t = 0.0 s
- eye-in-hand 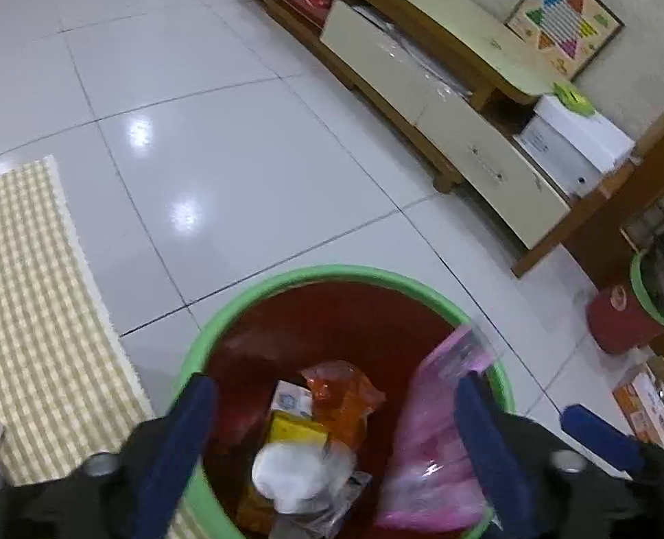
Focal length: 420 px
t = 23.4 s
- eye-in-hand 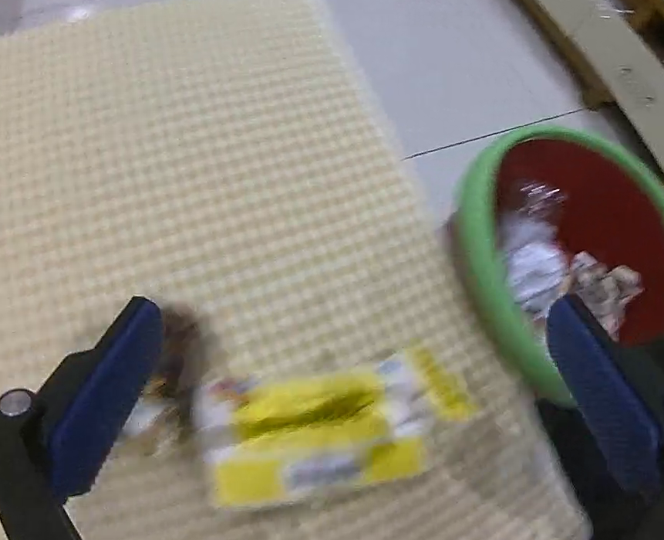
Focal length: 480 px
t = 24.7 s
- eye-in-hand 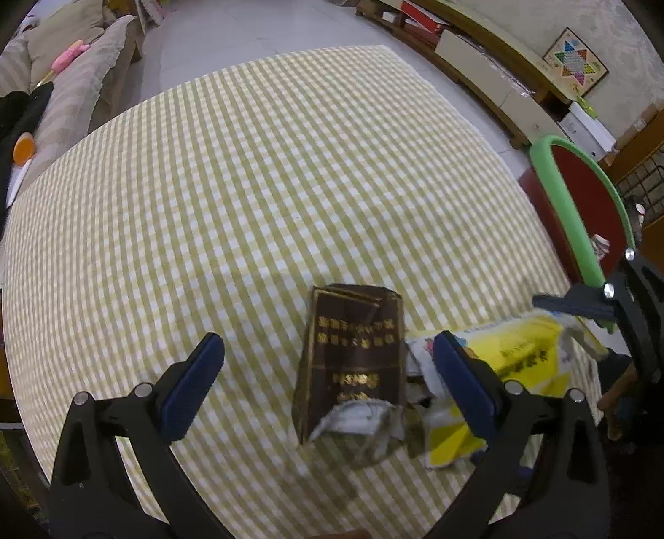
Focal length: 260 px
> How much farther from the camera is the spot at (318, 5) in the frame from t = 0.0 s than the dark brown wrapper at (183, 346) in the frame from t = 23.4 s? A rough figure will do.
93 centimetres.
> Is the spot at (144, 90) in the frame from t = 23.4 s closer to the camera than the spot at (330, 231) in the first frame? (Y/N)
Y.
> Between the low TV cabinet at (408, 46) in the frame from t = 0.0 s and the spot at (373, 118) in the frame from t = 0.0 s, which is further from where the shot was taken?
The spot at (373, 118) in the frame from t = 0.0 s.
